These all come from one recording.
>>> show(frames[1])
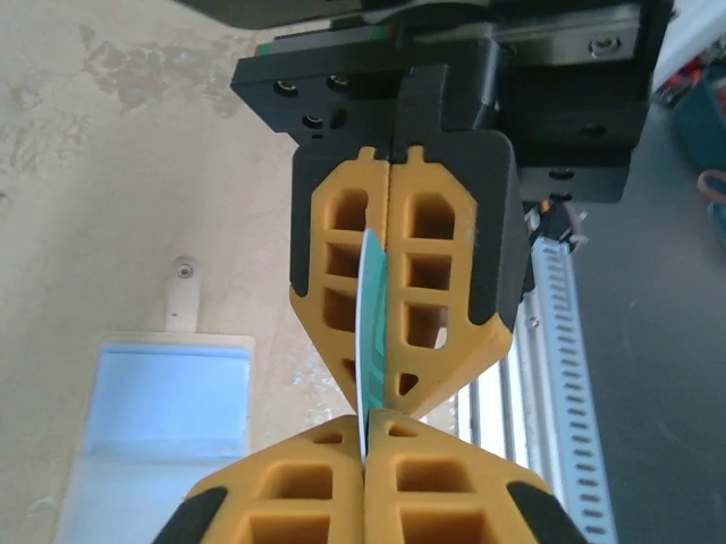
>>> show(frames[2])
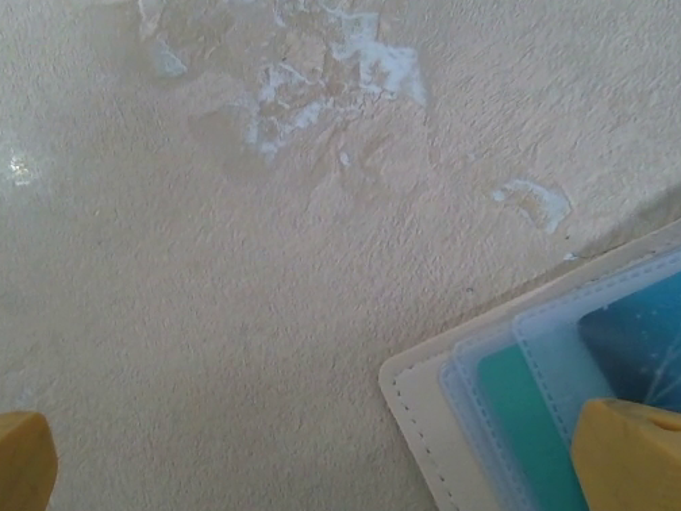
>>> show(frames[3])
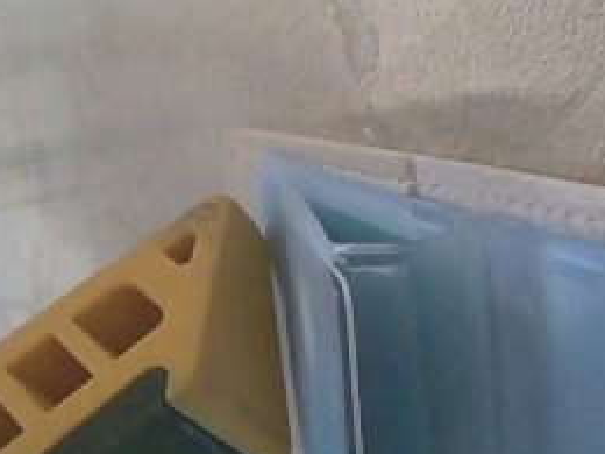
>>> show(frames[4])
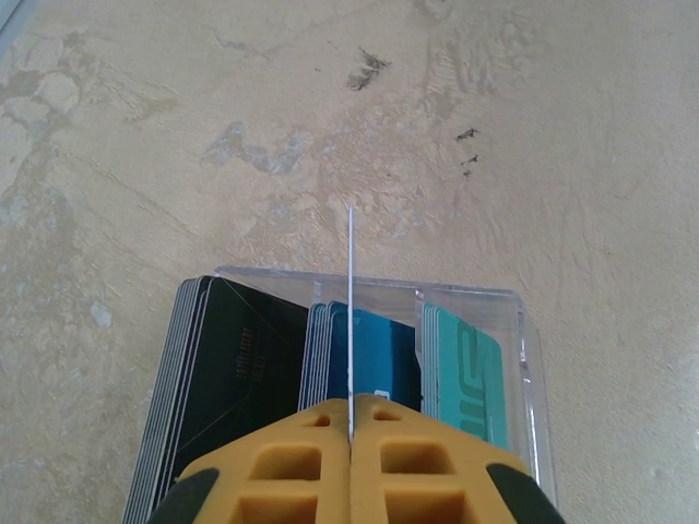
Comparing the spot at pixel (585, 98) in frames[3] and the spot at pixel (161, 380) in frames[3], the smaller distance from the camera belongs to the spot at pixel (585, 98) in frames[3].
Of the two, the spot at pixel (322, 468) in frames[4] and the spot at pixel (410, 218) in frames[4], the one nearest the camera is the spot at pixel (322, 468) in frames[4].
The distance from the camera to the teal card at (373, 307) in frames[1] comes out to 95 mm.
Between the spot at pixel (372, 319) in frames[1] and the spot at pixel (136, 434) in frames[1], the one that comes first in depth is the spot at pixel (372, 319) in frames[1].
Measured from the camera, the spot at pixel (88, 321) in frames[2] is 123 mm away.
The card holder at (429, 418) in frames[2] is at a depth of 108 mm.
